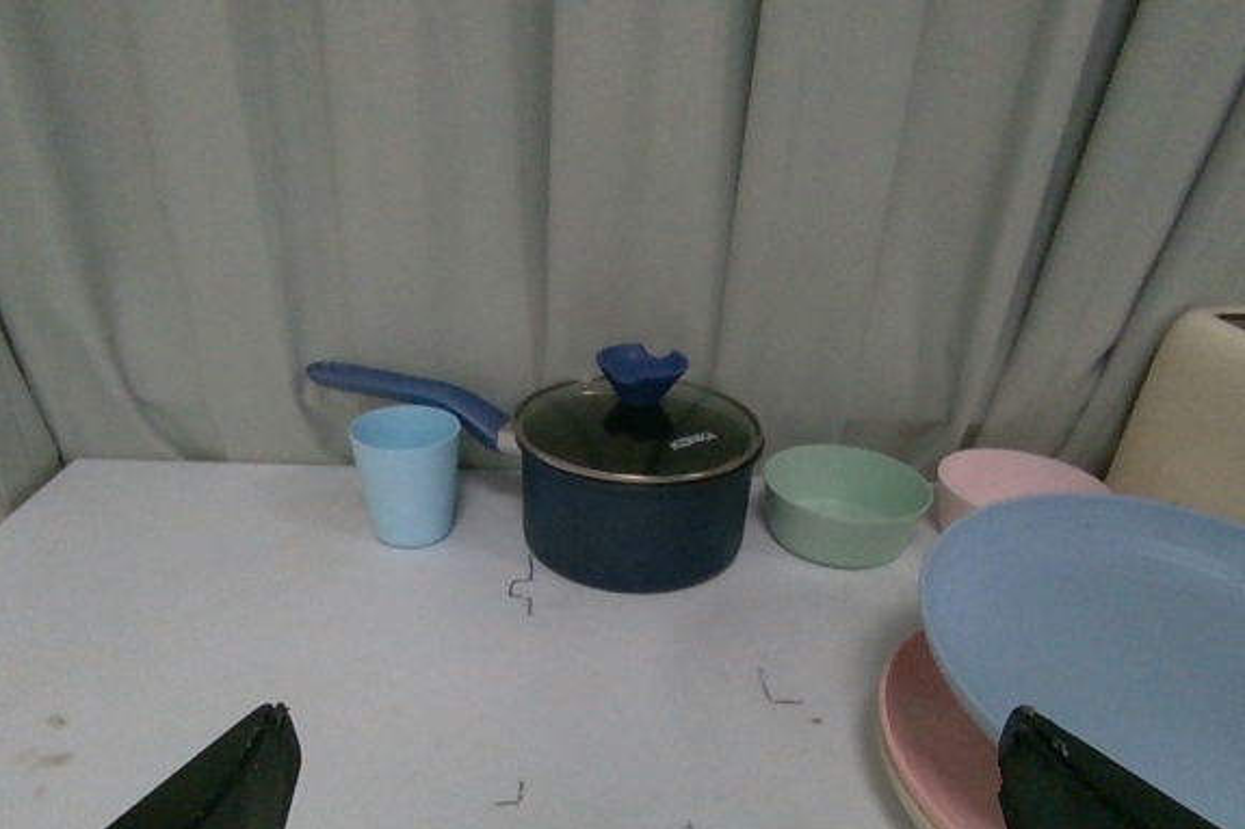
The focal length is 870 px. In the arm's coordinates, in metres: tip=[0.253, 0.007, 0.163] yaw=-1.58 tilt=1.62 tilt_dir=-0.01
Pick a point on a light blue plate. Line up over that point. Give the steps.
Light blue plate: pixel (1094, 611)
Spot straight below the gripper: below the image
Gap right in the image ≈ 0.270 m
Gap up in the image ≈ 0.287 m
Image right, in the arm's axes = (cos(yaw), sin(yaw)) = (cos(-1.58), sin(-1.58)) = (-0.009, -1.000)
Image up, in the arm's axes = (-sin(yaw), cos(yaw)) = (1.000, -0.009)
Move = gap right * image right + gap up * image up = 0.270 * (-0.009, -1.000) + 0.287 * (1.000, -0.009) = (0.285, -0.273) m
Goal = tip + move = (0.253, 0.007) + (0.285, -0.273) = (0.538, -0.266) m
Length of the move = sqrt(0.285^2 + (-0.273)^2) = 0.395 m
Already lined up (within 0.02 m)? 0.395 >= 0.02, so no
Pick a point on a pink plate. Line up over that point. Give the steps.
Pink plate: pixel (945, 767)
Spot straight below the gripper: below the image
Gap right in the image ≈ 0.190 m
Gap up in the image ≈ 0.238 m
Image right, in the arm's axes = (cos(yaw), sin(yaw)) = (cos(-1.58), sin(-1.58)) = (-0.009, -1.000)
Image up, in the arm's axes = (-sin(yaw), cos(yaw)) = (1.000, -0.009)
Move = gap right * image right + gap up * image up = 0.190 * (-0.009, -1.000) + 0.238 * (1.000, -0.009) = (0.236, -0.192) m
Goal = tip + move = (0.253, 0.007) + (0.236, -0.192) = (0.489, -0.185) m
Length of the move = sqrt(0.236^2 + (-0.192)^2) = 0.304 m
Already lined up (within 0.02 m)? 0.304 >= 0.02, so no
